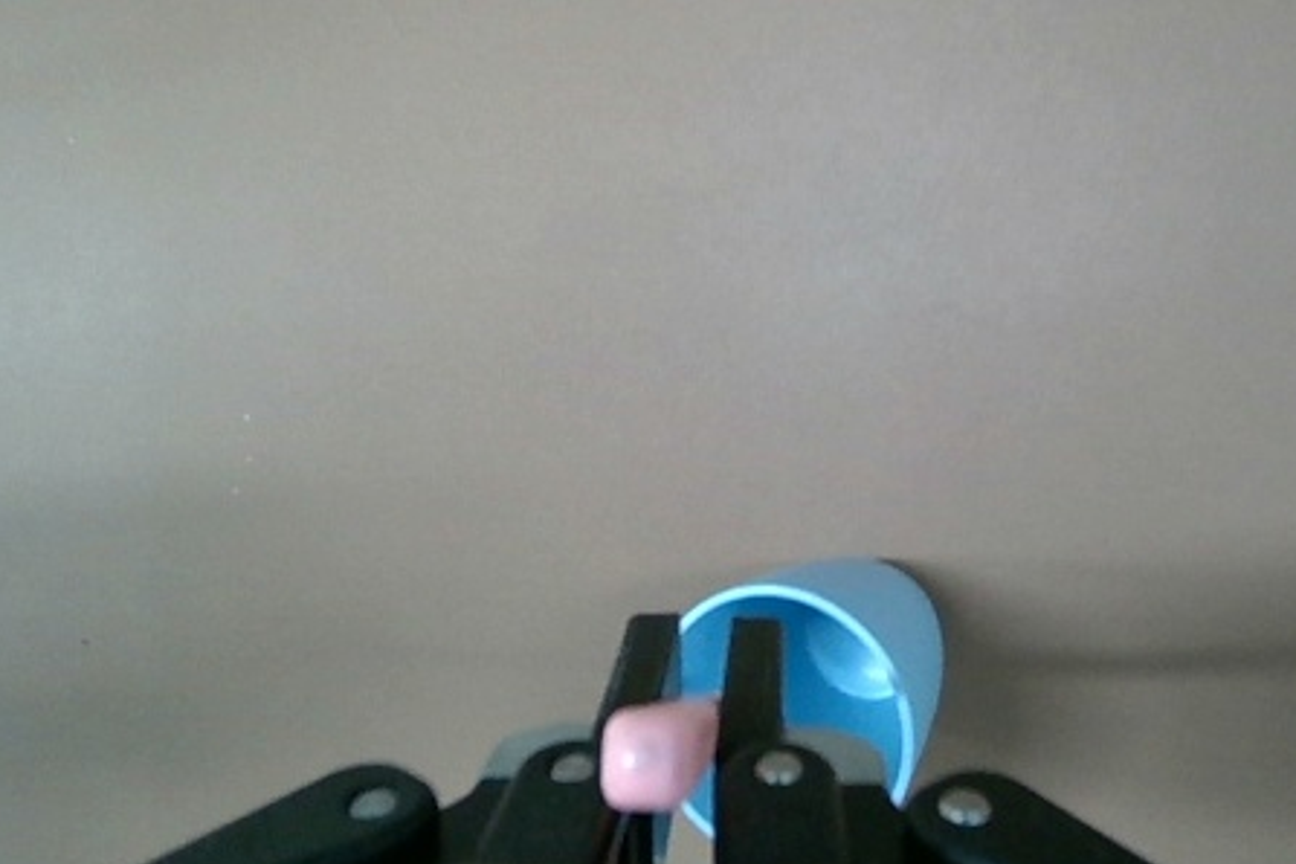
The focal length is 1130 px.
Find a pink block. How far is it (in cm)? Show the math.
Position in the image: (653, 755)
Edges: (659, 703), (659, 813)
Span in pixels = 813 - 703 = 110 px
True span ≈ 1.2 cm
Depth = focal length · true span / span in pixels = 1130 · 1.2 / 110 = 12.3 cm
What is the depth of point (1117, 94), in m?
0.389
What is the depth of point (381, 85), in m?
0.489
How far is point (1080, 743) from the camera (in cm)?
38.5
